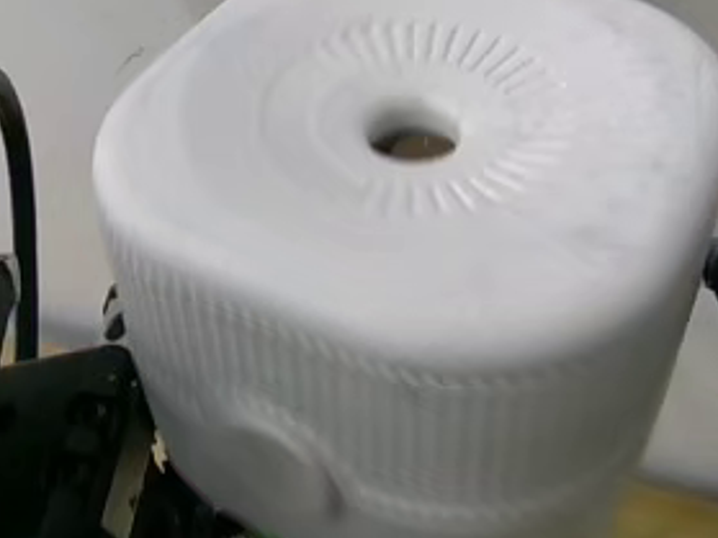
The picture puts pixel (243, 122) at a depth of 9.5 centimetres.
The distance from the camera to pixel (104, 37) is 33.5 centimetres.
Relative to the camera, pixel (333, 271) sits at a depth of 8.1 centimetres.
The z-distance from the camera to pixel (256, 9) is 10.7 centimetres.
A straight line from pixel (662, 37) to pixel (243, 122) would be 4.3 centimetres long.
Pixel (451, 209) is at a depth of 8.7 centimetres.
From the viewpoint of this photo, pixel (662, 37) is 10.1 centimetres away.
